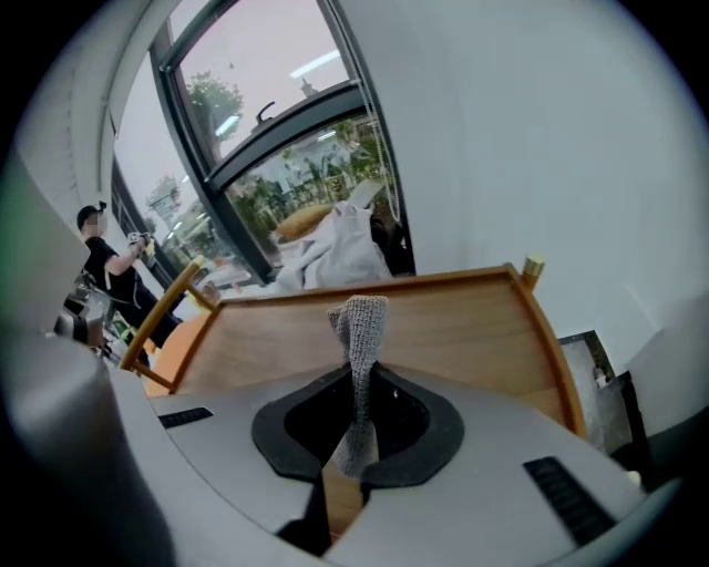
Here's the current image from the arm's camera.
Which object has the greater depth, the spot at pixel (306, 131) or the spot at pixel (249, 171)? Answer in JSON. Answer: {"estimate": "spot at pixel (249, 171)"}
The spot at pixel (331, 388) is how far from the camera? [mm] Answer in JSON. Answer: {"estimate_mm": 75}
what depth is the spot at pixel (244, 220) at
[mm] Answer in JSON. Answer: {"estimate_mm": 828}
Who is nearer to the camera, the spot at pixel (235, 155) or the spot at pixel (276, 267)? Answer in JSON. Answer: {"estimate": "spot at pixel (235, 155)"}
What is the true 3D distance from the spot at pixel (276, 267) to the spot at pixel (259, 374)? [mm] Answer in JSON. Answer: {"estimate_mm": 944}
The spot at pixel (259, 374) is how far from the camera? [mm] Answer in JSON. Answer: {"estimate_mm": 204}
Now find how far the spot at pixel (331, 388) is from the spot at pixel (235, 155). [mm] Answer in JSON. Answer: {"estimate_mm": 885}
